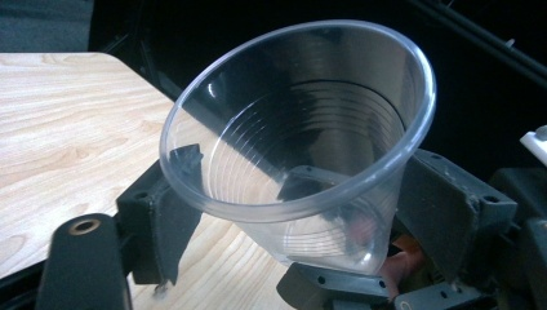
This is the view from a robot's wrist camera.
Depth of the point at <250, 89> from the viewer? 9.9 cm
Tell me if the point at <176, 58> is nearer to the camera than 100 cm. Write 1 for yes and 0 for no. 0
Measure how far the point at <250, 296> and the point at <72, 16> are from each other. 224.9 cm
